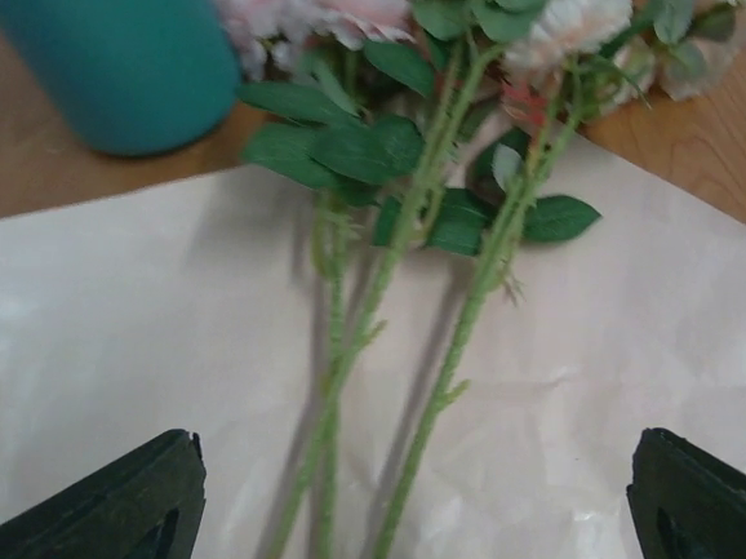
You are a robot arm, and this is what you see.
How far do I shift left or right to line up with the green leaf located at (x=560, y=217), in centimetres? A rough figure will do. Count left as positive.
-7
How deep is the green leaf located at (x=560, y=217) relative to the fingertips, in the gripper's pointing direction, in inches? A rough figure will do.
6
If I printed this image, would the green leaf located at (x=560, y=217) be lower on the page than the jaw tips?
no
